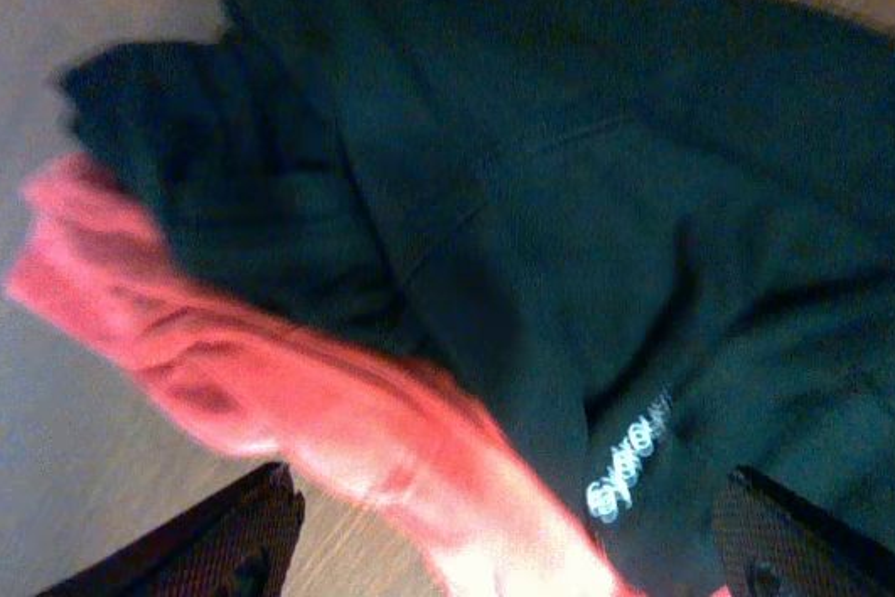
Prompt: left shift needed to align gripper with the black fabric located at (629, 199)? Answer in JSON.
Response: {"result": false}

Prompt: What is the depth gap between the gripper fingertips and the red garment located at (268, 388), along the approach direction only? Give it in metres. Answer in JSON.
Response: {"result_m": 0.086}

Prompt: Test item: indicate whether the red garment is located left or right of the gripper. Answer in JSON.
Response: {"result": "left"}

